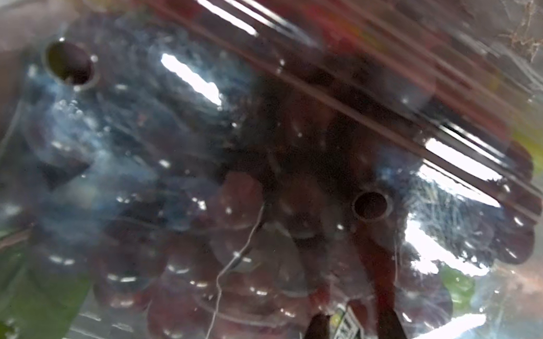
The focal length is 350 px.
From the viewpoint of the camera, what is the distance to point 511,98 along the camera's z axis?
13.8 cm

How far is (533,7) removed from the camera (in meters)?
0.121

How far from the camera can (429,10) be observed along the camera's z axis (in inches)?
5.11

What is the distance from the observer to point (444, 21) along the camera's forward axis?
13.1 centimetres
